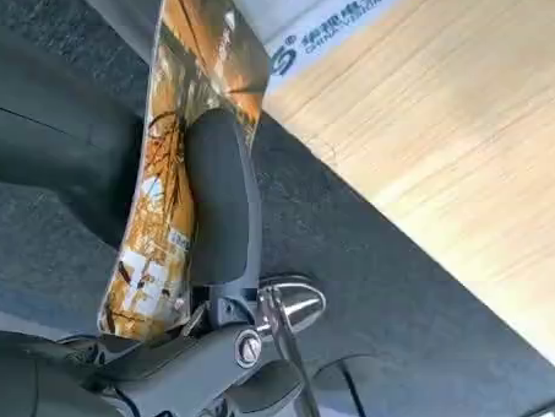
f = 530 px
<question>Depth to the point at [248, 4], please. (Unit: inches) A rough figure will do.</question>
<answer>6 in.</answer>
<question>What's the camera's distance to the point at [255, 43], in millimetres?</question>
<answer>160 mm.</answer>
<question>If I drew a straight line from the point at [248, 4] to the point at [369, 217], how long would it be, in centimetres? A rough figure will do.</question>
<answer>140 cm.</answer>
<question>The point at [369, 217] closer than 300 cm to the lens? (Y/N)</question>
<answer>Y.</answer>
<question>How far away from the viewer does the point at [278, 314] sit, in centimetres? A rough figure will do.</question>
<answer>165 cm.</answer>
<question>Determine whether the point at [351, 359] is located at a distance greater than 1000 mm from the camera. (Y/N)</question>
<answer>Y.</answer>
